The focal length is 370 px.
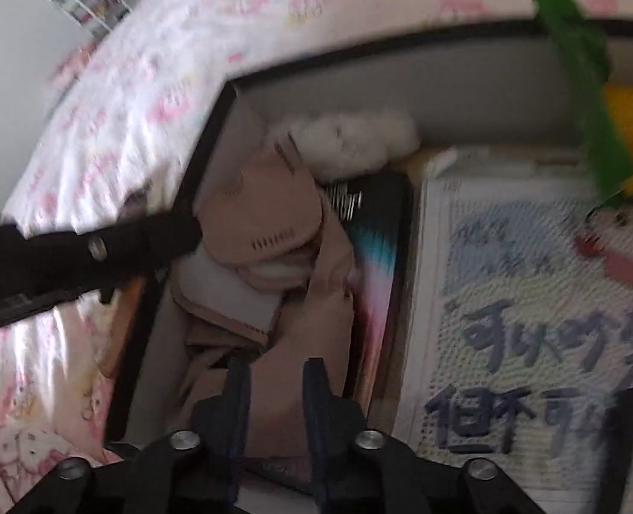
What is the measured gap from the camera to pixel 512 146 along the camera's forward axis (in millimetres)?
199

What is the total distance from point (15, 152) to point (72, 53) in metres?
0.702

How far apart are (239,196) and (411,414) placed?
149 mm

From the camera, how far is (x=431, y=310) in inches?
6.80

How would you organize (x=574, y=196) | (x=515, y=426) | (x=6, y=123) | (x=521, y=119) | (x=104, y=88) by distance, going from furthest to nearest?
(x=6, y=123), (x=104, y=88), (x=521, y=119), (x=574, y=196), (x=515, y=426)

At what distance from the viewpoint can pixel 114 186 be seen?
42.6cm

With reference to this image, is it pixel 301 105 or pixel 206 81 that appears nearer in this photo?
pixel 301 105

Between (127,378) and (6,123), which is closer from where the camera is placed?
(127,378)

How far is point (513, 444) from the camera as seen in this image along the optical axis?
0.130 m

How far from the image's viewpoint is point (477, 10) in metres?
0.280

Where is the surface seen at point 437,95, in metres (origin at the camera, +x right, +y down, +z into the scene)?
(0.072, -0.093, 0.195)

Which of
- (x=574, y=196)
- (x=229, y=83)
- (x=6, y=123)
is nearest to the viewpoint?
(x=574, y=196)

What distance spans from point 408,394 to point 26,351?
0.481 meters

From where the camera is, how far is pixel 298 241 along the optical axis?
194 mm

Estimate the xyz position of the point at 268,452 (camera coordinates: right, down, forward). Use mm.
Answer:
(-20, 87, 148)

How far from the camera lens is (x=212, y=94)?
1.319ft

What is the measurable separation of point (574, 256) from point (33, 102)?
2496mm

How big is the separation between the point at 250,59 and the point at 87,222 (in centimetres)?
29.3

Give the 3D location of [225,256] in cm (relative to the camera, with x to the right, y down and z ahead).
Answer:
(-5.0, 0.0, 19.9)

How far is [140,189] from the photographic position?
37.7 cm

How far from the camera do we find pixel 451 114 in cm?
20.4

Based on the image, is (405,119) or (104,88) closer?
(405,119)

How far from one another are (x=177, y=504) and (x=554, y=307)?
6.43 inches
